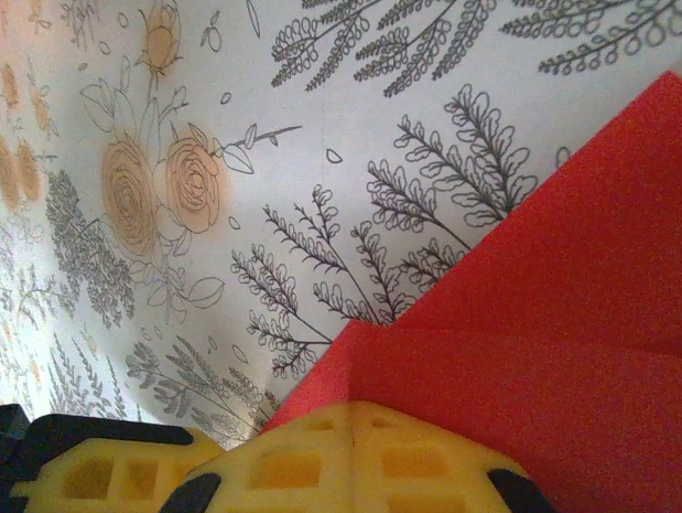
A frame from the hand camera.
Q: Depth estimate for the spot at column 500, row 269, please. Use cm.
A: 6.6 cm.
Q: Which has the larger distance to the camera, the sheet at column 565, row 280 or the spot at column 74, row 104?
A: The spot at column 74, row 104.
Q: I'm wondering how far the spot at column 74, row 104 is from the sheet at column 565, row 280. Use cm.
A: 17.5 cm.
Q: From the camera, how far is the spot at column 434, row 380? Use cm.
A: 7.7 cm.
